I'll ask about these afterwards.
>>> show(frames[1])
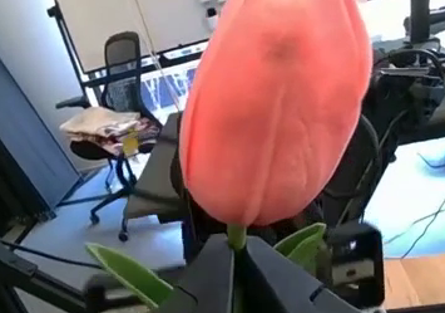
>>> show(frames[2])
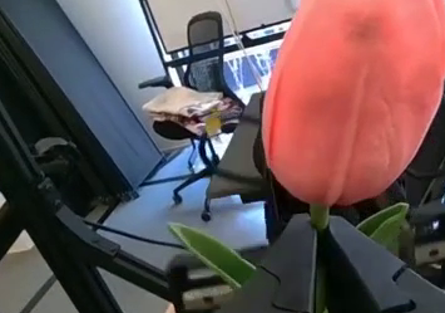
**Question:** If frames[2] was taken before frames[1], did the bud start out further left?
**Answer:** no

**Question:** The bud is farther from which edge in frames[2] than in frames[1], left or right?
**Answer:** left

